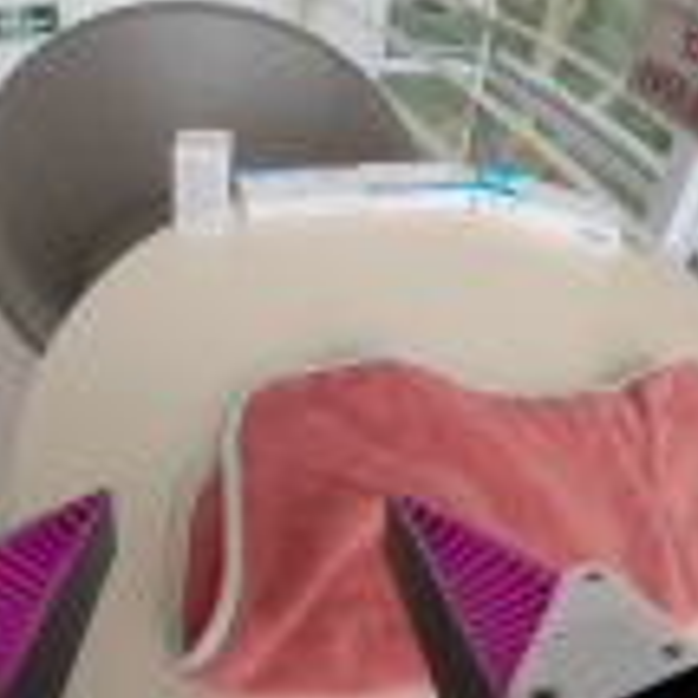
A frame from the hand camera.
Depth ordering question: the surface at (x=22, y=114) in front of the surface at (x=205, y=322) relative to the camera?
no
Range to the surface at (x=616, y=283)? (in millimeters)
around 481 mm
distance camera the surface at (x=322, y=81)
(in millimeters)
around 1019 mm
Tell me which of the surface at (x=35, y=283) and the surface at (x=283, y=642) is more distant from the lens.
the surface at (x=35, y=283)
